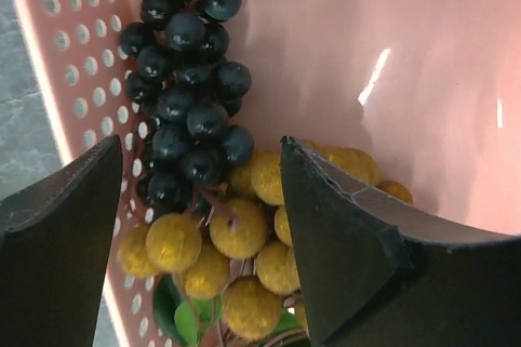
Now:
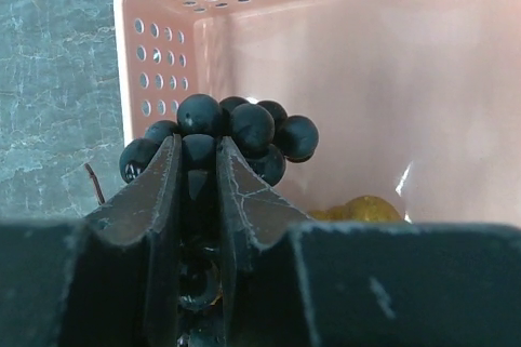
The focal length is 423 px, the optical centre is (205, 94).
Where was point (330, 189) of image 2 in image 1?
[295, 126]
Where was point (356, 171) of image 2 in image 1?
[323, 105]
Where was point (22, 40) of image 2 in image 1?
out of view
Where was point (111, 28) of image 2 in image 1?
out of view
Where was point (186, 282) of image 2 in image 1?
moved
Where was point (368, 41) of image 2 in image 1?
out of view
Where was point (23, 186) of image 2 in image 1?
out of view
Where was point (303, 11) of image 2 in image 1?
out of view
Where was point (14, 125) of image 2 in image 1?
out of view
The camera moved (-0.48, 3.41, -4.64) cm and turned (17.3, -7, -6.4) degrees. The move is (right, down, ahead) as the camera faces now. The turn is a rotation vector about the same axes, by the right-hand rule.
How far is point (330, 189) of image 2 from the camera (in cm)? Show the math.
Match in image 1: (295, 126)
Lens distortion: small
With the camera's turn undone = (295, 126) rotated by (-17.3, 7, 6.4) degrees = (348, 280)
Parallax in y = 280 - 189 = 91 px
Pixels from centre = 280 - 94 = 186 px
Depth = (focal length * move down - pixels from centre * move ahead) / parallax = (423 * 3.41 - 186 * (-4.64)) / 91 = (1442.43 - (-863.04)) / 91 = 2305.47 / 91 = 25.3 cm
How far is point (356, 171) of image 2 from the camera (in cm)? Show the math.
Match in image 1: (323, 105)
Lens distortion: small
With the camera's turn undone = (323, 105) rotated by (-17.3, 7, 6.4) degrees = (381, 260)
Parallax in y = 260 - 171 = 89 px
Pixels from centre = 260 - 94 = 166 px
Depth = (focal length * move down - pixels from centre * move ahead) / parallax = (423 * 3.41 - 166 * (-4.64)) / 89 = (1442.43 - (-770.24)) / 89 = 2212.67 / 89 = 24.9 cm
